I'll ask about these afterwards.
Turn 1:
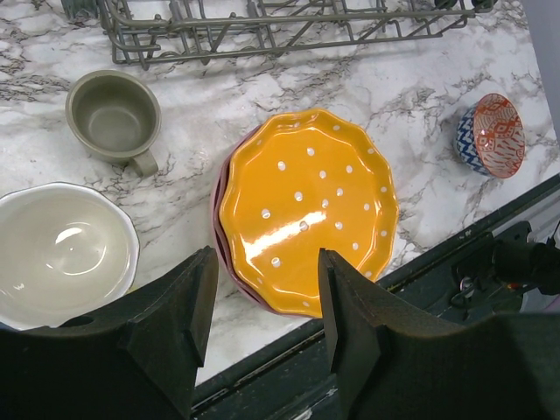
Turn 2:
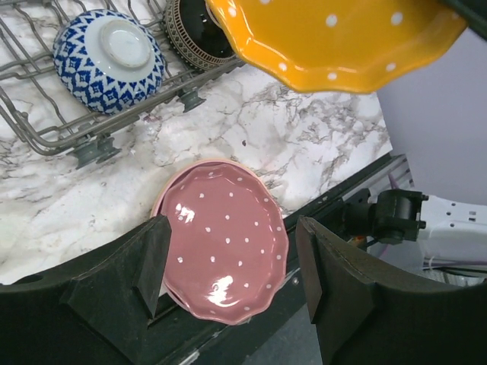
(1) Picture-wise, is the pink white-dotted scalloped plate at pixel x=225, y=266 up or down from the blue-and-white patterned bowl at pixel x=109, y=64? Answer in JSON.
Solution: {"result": "down"}
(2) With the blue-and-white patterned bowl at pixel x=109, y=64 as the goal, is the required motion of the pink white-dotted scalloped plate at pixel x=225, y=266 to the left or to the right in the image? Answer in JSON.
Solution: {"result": "left"}
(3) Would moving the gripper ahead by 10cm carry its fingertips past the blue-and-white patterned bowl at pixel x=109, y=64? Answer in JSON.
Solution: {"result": false}
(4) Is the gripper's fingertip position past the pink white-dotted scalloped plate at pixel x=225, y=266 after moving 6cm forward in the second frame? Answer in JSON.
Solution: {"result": false}
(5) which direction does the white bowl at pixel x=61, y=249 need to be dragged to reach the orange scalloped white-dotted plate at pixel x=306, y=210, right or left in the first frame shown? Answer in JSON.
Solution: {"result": "right"}
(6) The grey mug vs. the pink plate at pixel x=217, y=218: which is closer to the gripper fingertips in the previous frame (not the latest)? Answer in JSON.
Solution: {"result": "pink plate"}
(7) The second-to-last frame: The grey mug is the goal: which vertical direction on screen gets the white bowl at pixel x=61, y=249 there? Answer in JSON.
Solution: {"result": "up"}
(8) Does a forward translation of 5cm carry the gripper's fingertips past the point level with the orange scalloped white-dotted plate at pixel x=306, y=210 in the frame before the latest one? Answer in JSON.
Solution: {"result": false}
